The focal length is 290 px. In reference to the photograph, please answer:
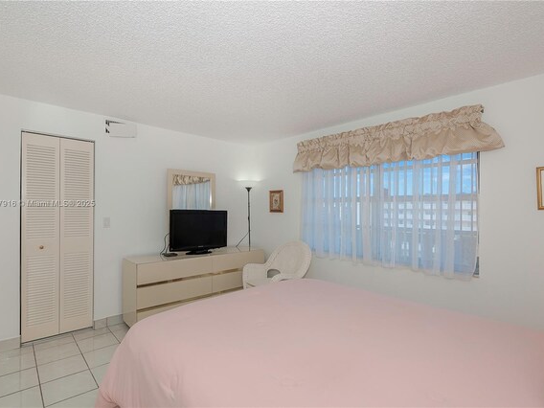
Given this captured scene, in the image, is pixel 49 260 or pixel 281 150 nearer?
pixel 49 260

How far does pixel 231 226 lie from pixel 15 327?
2.69 metres

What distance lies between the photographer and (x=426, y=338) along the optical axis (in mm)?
1498

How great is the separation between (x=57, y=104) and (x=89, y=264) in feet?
5.74

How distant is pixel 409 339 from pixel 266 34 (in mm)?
1931

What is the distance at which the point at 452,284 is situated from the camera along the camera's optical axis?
273 centimetres

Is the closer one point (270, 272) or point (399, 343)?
point (399, 343)

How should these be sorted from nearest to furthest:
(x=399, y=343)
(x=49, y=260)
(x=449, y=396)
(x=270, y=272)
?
(x=449, y=396) < (x=399, y=343) < (x=49, y=260) < (x=270, y=272)

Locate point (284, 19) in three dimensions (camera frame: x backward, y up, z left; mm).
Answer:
(-1647, 1051, -75)

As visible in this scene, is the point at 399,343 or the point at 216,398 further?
the point at 399,343

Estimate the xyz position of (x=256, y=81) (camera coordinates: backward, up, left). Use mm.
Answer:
(-2467, 1040, 133)

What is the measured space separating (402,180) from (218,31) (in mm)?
2313

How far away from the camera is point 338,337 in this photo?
1.52m

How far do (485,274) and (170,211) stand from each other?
346cm

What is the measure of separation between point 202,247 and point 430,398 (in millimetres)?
3227

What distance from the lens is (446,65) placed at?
2166 mm

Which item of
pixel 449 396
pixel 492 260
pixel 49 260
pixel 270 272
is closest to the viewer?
pixel 449 396

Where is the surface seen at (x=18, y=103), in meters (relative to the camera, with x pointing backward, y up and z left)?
(-2.90, 0.98, 2.49)

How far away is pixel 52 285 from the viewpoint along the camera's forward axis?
3.09 meters

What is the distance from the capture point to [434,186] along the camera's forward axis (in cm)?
284

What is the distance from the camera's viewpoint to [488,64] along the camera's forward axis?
214 centimetres

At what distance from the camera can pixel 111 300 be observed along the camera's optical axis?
3468 millimetres

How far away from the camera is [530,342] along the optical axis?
145 cm
